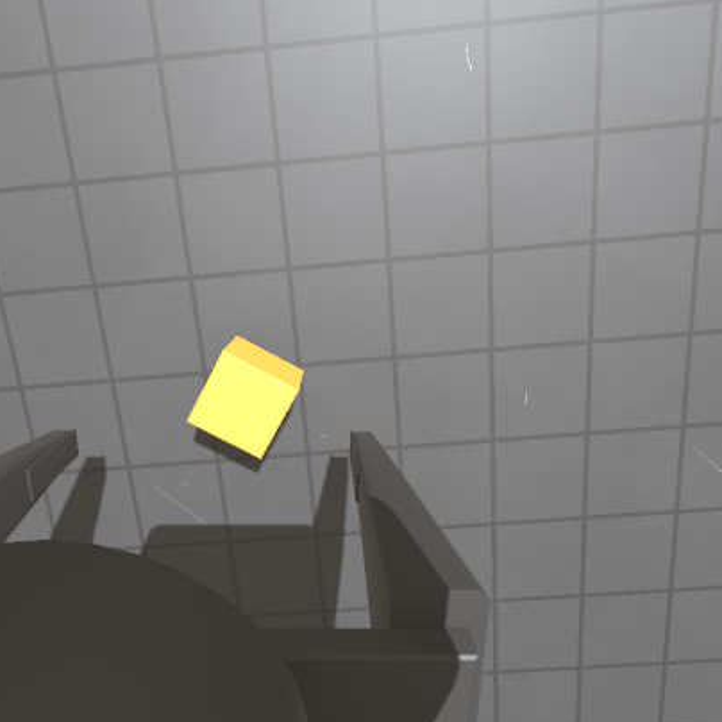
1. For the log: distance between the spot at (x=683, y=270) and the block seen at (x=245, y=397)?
Roughly 15.7cm
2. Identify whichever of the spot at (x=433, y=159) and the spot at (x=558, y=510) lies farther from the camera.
The spot at (x=558, y=510)
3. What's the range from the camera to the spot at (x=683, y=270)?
Roughly 19.9cm
